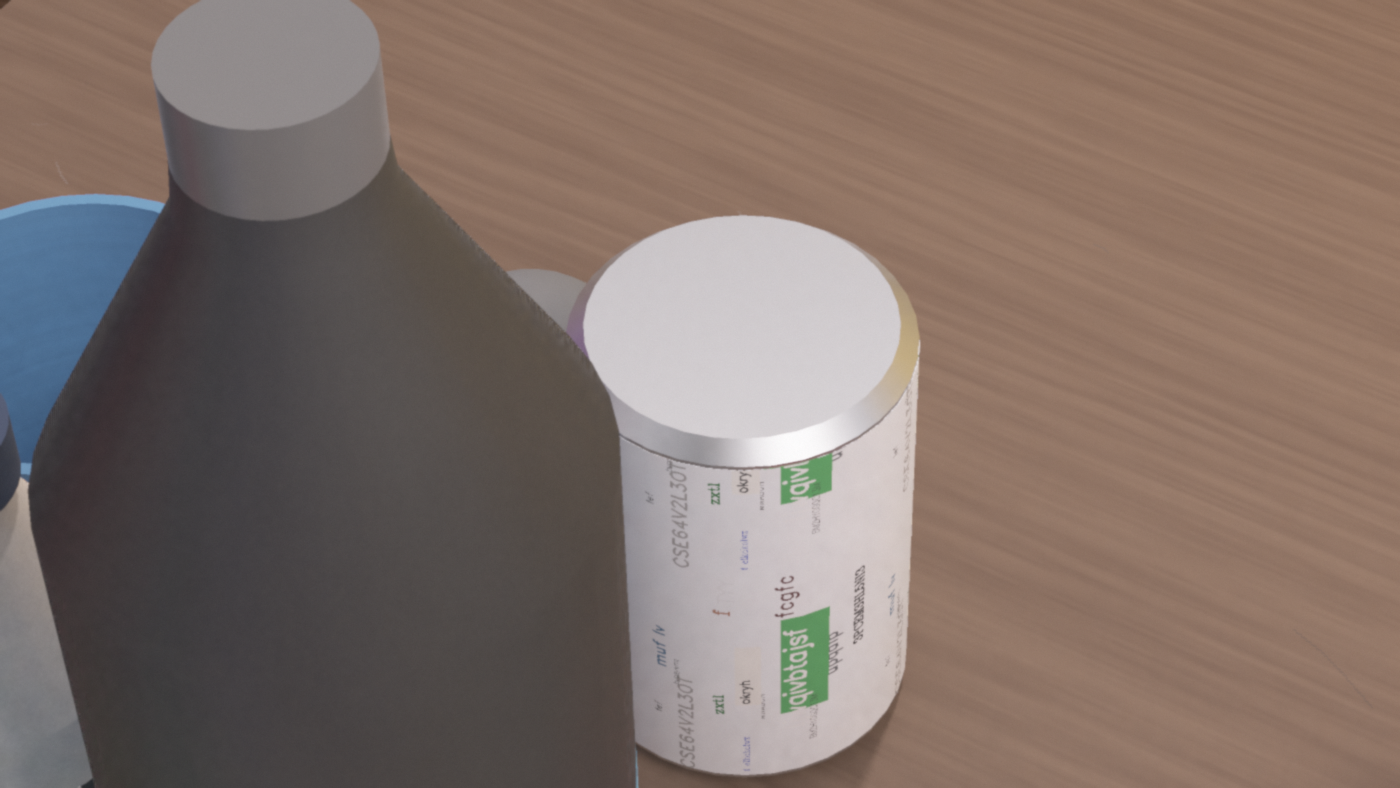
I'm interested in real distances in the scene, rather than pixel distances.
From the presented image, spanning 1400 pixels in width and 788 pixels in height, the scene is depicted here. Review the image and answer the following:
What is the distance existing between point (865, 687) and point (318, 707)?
0.28 meters

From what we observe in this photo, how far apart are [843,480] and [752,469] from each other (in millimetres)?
22

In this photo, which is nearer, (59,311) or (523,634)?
(523,634)

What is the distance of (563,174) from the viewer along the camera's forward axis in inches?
34.45

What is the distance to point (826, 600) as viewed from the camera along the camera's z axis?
69.1 centimetres

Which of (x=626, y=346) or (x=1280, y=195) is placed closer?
(x=626, y=346)

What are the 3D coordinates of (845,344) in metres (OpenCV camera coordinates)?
(0.030, -0.010, 0.673)

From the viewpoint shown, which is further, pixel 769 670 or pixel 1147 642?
pixel 1147 642

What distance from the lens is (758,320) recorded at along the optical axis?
0.68 metres

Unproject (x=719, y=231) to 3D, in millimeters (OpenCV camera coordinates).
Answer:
(4, -35, 697)

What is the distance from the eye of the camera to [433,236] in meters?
0.45

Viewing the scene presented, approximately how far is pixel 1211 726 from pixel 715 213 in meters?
0.21

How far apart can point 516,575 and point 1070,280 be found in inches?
15.94

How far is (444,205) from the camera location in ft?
2.85

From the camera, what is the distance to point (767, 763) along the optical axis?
72.5 cm

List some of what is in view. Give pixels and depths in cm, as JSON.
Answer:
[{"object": "can", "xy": [759, 486], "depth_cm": 65.9}]

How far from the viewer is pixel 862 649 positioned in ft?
2.34

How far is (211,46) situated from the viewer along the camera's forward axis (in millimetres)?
430
